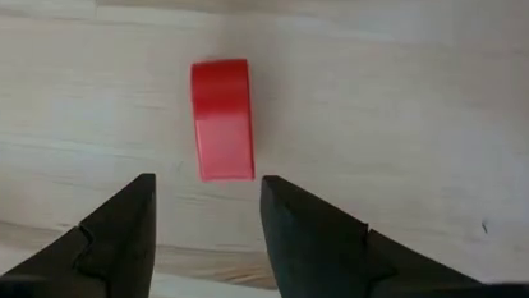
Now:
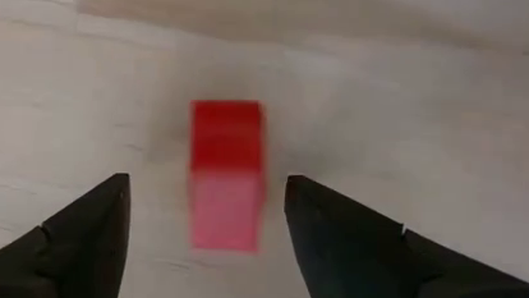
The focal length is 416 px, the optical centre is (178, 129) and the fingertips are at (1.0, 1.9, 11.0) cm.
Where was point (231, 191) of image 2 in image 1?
[227, 134]
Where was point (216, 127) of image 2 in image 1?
[212, 84]
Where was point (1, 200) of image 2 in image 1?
[54, 160]
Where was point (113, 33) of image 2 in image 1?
[127, 18]
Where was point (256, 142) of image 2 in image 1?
[245, 93]
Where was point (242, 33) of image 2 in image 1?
[233, 6]
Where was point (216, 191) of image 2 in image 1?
[215, 135]
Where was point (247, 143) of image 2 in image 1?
[237, 95]
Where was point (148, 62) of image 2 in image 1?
[158, 38]
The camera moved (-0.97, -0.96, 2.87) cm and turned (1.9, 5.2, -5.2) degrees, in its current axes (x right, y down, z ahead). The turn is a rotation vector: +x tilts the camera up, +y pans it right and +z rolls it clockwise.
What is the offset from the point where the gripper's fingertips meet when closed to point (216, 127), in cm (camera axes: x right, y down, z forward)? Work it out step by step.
Match in image 1: (212, 84)
Lens distortion: small
Corrected for the turn = (212, 84) rotated by (-1.9, -5.2, 5.2) degrees = (177, 100)
Disparity in x = 177 − 216 = -39 px
Pixels from centre = 177 − 178 = -1 px
Depth = (focal length × move right − pixels from centre × move ahead) ÷ disparity = (416 × (-0.97) − (-1) × 2.87) ÷ (-39) = (-403.52 − (-2.87)) ÷ (-39) = -400.65 ÷ (-39) = 10.3 cm
Right of the camera = (x − centre x) × depth ÷ focal length = (216 − 178) × 10.3 ÷ 416 = 0.9 cm
Down from the camera = (y − centre y) × depth ÷ focal length = (127 − 129) × 10.3 ÷ 416 = 0.0 cm
From the fingertips = (right, down, depth) − fingertips = (0.9, 0.0, 10.3) − (1.0, 1.9, 11.0) = (-0.1, -1.9, -0.7) cm
Between the fingers? no
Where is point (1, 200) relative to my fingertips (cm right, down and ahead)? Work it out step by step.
Match in image 1: (54, 160)
Lens distortion: small
Corrected for the turn = (54, 160) rotated by (-1.9, -5.2, 5.2) degrees = (8, 162)
Disparity in y = 162 − 200 = -38 px
Pixels from centre = 162 − 129 = 33 px
Depth = (focal length × move down − pixels from centre × move ahead) ÷ disparity = (416 × (-0.96) − 33 × 2.87) ÷ (-38) = (-399.36 − 94.71) ÷ (-38) = -494.07 ÷ (-38) = 13.0 cm
Right of the camera = (x − centre x) × depth ÷ focal length = (1 − 178) × 13.0 ÷ 416 = -5.5 cm
Down from the camera = (y − centre y) × depth ÷ focal length = (200 − 129) × 13.0 ÷ 416 = 2.2 cm
From the fingertips = (right, down, depth) − fingertips = (-5.5, 2.2, 13.0) − (1.0, 1.9, 11.0) = (-6.5, 0.3, 2.0) cm
Between the fingers? no
